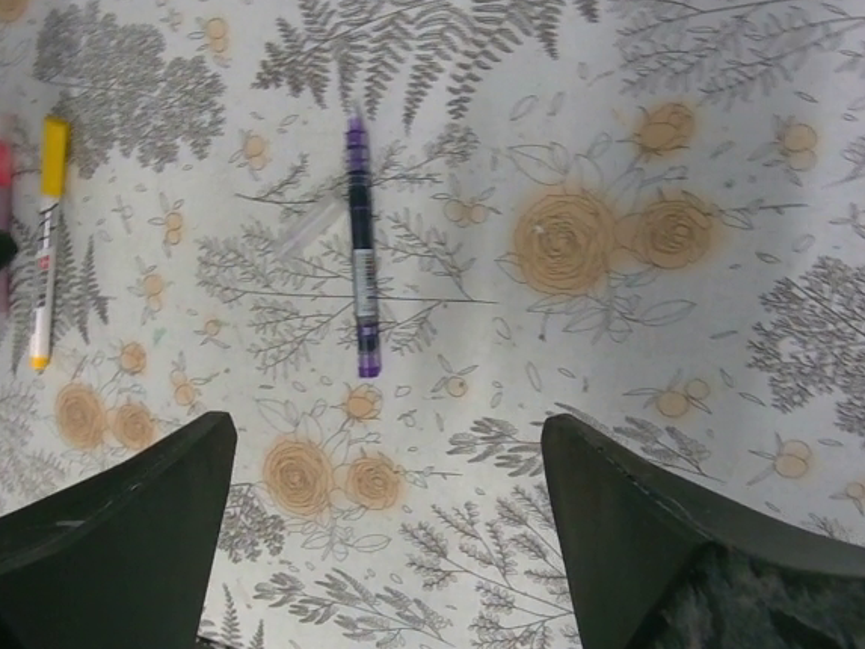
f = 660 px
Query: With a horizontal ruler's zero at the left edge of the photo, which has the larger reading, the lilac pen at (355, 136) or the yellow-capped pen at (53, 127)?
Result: The lilac pen
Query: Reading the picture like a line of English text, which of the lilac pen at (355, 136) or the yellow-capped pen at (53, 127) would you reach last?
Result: The lilac pen
